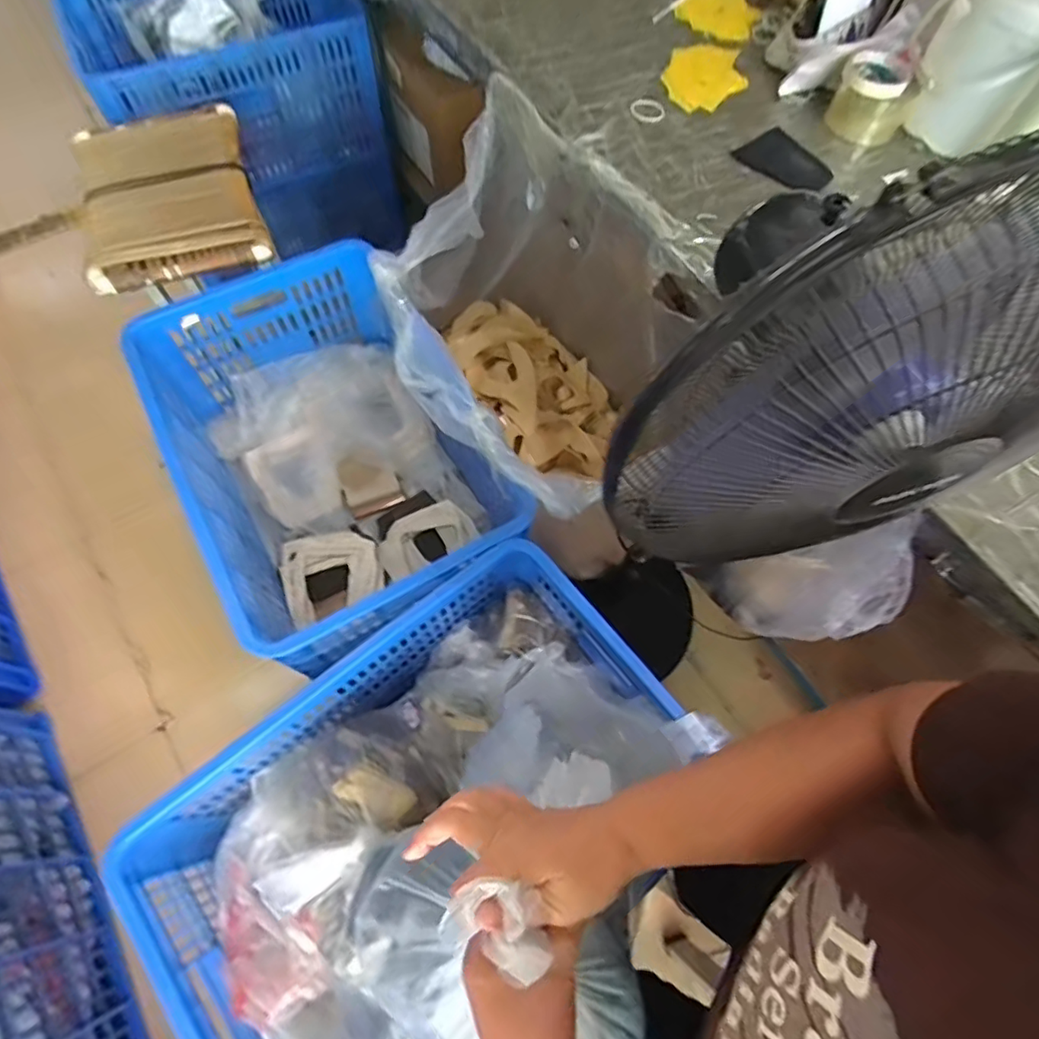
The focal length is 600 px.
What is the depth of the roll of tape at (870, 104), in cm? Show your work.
Endpoints: (891, 52), (854, 145)
Actual size ~ 14.0 cm
Size in pixels = sqrt((891 - 854)**2 + (145 - 52)**2) = 100 px
Distance from the camera = focal length * actual size / size in pixels = 600 * 14.0 / 100 = 84.0 cm
